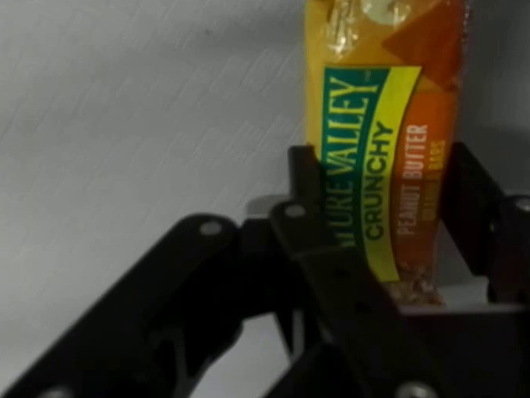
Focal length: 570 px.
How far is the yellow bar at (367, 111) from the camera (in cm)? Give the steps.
Actual size ≈ 3.9 cm
Edges: (306, 103), (455, 123)
Apparent size = sqrt((455 - 306)^2 + (123 - 103)^2) = 150 px
Depth = focal length * actual size / apparent size = 570 * 3.9 / 150 = 14.8 cm
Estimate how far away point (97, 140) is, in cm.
19.9
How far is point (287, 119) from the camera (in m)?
0.20
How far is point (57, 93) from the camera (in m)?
0.19
